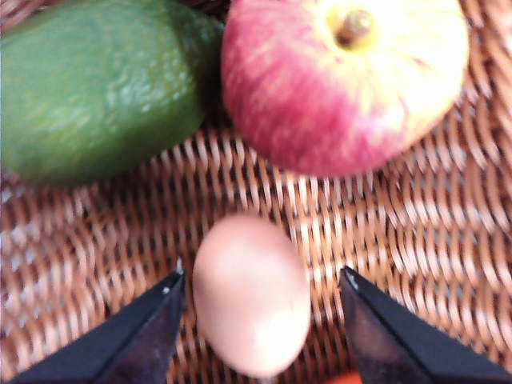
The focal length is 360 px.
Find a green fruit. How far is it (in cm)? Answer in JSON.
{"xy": [110, 82], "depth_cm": 9.9}
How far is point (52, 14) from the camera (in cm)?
9.6
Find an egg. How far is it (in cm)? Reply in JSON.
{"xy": [250, 276], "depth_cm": 12.2}
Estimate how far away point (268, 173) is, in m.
0.157
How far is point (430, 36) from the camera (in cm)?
8.7
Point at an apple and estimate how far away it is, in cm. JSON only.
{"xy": [334, 84], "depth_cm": 8.5}
